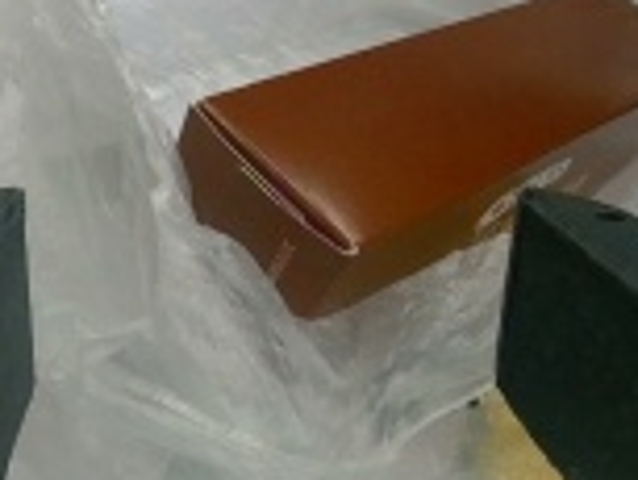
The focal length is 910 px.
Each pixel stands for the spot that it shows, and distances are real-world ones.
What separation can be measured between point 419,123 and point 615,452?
0.425 ft

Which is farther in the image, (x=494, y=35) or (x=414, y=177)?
(x=494, y=35)

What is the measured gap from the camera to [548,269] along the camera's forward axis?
4.08 inches

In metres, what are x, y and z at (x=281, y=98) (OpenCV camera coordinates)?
(-0.009, -0.031, 0.200)

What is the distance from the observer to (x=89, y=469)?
13.1 cm

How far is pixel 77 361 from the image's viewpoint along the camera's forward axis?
12.6cm

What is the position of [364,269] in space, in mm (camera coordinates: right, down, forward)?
(9, 6, 184)

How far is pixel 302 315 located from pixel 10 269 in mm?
94

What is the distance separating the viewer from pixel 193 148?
192mm

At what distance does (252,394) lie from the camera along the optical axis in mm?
156

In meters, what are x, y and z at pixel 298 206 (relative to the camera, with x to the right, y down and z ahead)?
(-0.005, -0.006, 0.180)

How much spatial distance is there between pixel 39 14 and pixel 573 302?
8.8cm

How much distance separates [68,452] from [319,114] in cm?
9.9

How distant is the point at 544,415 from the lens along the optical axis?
0.344ft

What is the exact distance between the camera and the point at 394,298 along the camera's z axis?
18.7 cm

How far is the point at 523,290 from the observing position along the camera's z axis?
0.109 metres

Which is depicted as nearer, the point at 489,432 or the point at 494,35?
the point at 489,432

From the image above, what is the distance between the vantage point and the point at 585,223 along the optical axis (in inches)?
4.08

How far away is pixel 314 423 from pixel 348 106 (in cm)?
7.8

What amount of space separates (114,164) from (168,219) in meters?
0.032
